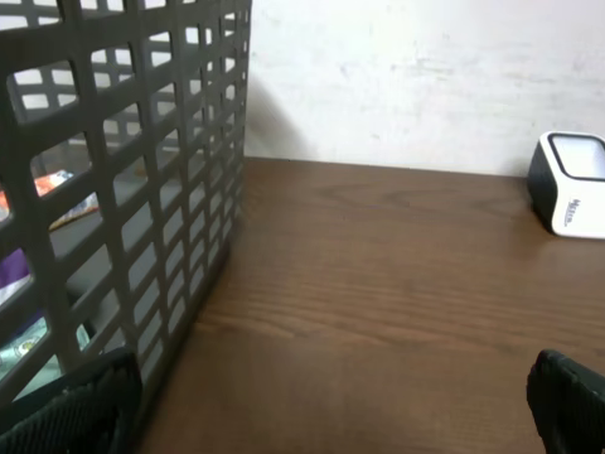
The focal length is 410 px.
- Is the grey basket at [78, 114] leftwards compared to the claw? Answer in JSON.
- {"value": true}
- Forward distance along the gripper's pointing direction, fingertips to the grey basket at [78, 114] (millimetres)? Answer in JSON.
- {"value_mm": 65}
